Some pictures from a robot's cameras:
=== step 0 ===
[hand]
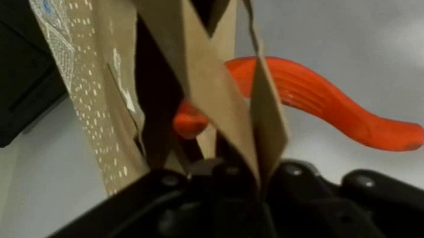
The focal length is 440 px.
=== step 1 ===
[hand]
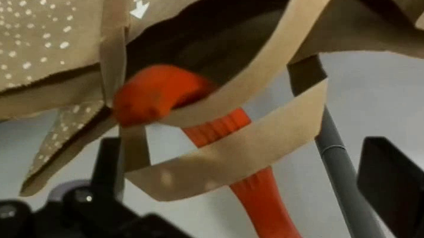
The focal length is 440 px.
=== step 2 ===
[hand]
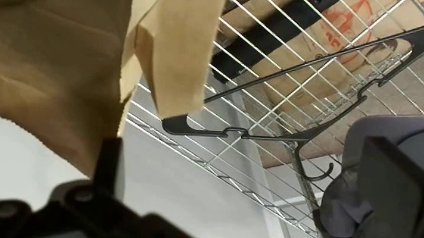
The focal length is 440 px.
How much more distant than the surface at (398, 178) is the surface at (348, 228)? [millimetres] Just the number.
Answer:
631
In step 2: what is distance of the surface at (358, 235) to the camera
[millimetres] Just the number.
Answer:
752
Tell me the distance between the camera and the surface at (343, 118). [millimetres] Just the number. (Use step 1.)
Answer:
760
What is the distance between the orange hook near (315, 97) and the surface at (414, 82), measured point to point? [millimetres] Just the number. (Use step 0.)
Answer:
442
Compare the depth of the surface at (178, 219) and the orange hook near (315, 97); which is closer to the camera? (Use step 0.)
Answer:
surface at (178, 219)
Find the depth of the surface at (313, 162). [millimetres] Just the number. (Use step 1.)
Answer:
708
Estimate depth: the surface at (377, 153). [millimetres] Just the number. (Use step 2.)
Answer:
155
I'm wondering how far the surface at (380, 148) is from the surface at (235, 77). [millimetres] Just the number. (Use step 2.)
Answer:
805
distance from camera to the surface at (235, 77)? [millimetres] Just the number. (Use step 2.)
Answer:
953
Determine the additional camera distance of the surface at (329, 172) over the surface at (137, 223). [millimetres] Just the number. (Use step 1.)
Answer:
397
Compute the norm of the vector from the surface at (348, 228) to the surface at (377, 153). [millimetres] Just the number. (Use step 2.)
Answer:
665
